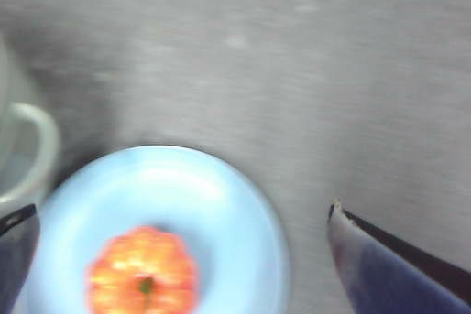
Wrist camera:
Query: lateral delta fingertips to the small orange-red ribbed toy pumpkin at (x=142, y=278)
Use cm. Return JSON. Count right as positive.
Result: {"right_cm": -2.8}
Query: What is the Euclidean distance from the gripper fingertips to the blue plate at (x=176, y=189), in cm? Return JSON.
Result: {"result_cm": 22.8}
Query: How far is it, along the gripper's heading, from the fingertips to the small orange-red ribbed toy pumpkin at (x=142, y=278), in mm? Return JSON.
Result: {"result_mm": 110}
